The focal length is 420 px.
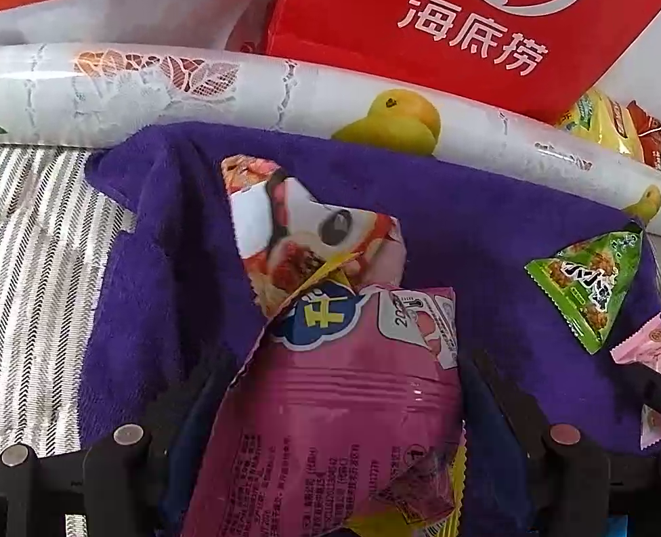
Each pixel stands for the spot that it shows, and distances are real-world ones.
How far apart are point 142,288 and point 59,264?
0.068 metres

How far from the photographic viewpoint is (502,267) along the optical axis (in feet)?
0.791

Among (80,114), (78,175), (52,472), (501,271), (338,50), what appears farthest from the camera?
(501,271)

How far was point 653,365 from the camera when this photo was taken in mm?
187

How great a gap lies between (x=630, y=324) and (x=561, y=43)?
0.202 m

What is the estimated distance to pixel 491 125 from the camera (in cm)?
20.7

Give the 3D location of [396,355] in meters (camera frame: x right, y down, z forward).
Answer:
(0.016, 0.021, 0.099)

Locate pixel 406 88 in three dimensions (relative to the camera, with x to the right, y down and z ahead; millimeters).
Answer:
(38, -89, 191)

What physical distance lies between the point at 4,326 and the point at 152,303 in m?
0.085

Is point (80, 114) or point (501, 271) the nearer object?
point (80, 114)

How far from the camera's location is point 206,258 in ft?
0.573

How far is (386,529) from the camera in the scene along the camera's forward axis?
0.106m

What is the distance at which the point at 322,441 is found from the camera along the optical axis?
90mm

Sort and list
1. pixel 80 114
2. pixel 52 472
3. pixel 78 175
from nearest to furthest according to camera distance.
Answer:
pixel 52 472, pixel 80 114, pixel 78 175

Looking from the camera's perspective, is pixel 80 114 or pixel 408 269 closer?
pixel 80 114

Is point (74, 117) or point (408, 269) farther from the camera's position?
point (408, 269)

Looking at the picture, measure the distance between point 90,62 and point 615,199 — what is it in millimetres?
345

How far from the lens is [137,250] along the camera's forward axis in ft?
0.452

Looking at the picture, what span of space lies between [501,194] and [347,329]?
17.7 centimetres

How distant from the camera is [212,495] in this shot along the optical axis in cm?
8.5

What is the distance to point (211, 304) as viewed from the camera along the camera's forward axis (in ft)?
0.557

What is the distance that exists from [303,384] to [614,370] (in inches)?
9.59

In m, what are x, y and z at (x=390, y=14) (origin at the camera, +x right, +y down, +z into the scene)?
(0.032, -0.137, 0.193)
